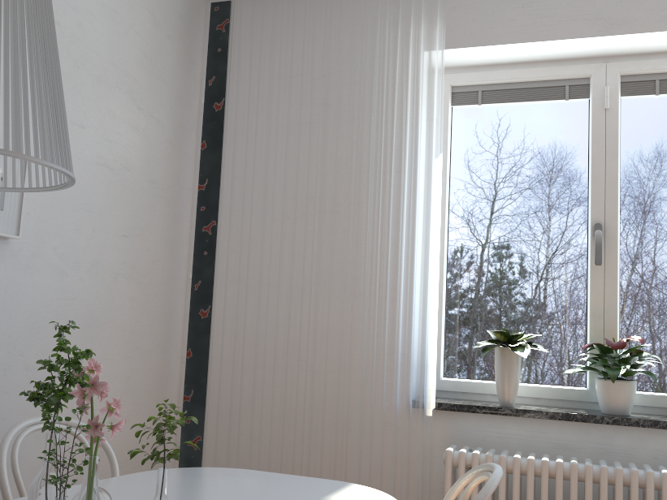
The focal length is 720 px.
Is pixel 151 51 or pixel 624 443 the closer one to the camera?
pixel 624 443

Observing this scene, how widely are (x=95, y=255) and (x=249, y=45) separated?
1.28m

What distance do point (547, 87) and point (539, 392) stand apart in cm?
134

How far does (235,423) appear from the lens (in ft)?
10.4

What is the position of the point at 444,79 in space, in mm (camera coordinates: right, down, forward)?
(516, -790, 3366)

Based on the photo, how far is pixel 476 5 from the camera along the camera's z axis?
314 centimetres

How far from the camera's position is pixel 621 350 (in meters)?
3.03

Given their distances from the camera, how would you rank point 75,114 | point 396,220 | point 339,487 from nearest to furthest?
1. point 339,487
2. point 75,114
3. point 396,220

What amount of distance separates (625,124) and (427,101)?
866 millimetres

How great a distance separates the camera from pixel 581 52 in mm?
3132

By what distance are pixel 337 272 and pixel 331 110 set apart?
719mm

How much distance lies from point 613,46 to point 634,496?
1.79 meters

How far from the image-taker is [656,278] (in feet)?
9.93

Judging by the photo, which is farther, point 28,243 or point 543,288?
point 543,288

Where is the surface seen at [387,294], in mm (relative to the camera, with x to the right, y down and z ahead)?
(226, 185, 3013)

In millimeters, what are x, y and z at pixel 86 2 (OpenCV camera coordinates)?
(-923, -924, 2668)

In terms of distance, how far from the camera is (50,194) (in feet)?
8.17

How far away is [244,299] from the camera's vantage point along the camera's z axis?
10.6ft

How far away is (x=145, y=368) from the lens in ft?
10.1

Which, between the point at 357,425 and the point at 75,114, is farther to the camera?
the point at 357,425

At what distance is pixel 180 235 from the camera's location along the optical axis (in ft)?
11.0

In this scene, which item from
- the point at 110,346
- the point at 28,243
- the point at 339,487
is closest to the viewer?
the point at 339,487

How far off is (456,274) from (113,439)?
1.63 m
